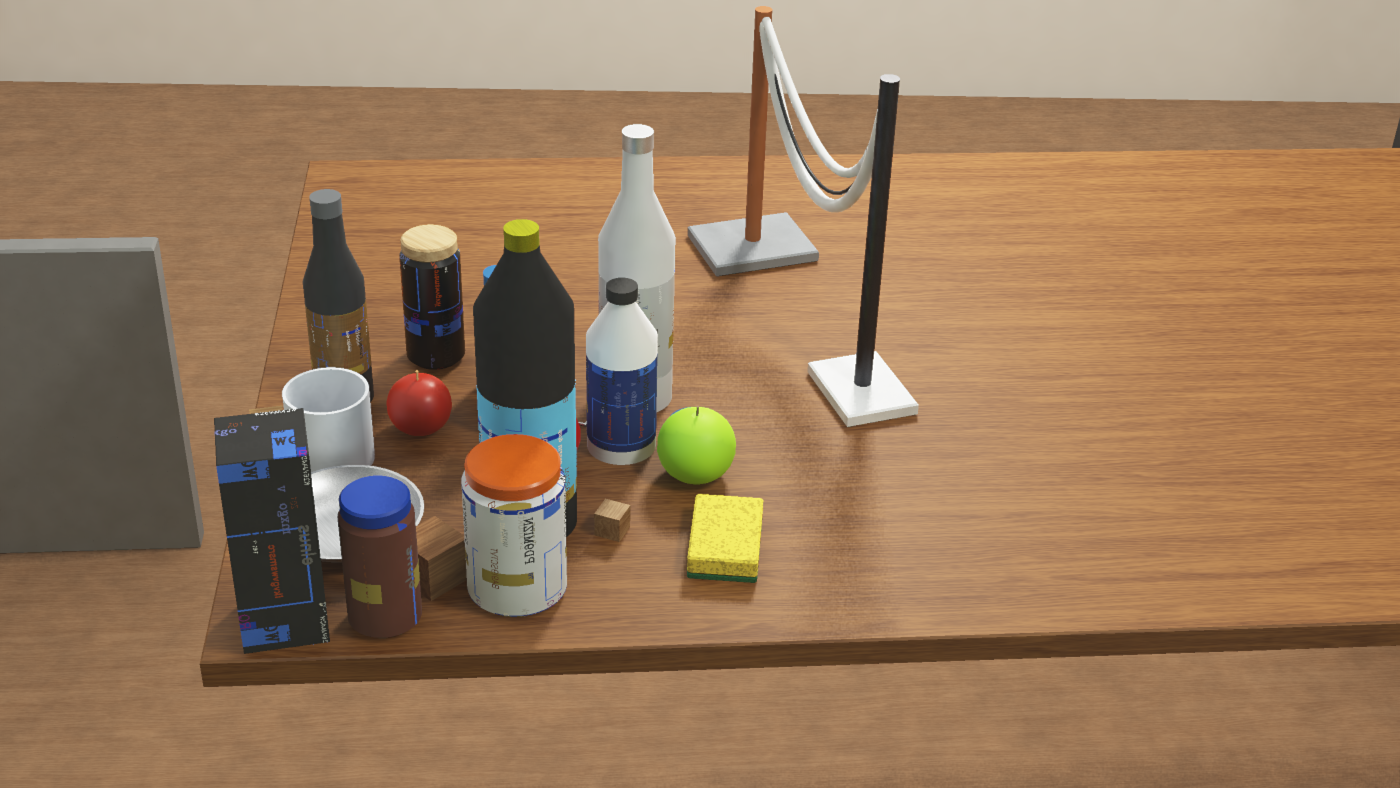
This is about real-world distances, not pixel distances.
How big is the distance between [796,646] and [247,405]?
209.1 centimetres

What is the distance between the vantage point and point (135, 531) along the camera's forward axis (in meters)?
3.053

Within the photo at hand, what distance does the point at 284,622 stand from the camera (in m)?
1.544

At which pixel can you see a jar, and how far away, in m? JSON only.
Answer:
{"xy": [379, 556], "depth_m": 1.518}

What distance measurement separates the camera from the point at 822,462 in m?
1.809

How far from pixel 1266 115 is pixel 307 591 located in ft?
12.144

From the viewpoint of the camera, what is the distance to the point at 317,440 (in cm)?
173.1

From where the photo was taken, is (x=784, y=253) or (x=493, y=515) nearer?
(x=493, y=515)

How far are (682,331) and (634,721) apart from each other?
0.949 metres

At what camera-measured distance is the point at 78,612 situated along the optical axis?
2.941m

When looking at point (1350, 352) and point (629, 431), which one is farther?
point (1350, 352)

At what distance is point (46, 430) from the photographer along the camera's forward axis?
2.929 metres

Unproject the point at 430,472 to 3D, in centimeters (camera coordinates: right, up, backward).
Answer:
(-26.2, -7.6, -177.8)

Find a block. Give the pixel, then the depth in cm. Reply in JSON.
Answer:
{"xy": [440, 557], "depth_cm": 160.3}

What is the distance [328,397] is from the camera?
5.897 ft

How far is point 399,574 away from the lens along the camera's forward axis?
1.537 metres

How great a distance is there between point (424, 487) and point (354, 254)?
0.472 meters

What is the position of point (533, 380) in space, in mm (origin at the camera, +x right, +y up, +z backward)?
(-144, 12, -1582)

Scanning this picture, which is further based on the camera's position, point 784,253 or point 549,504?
point 784,253
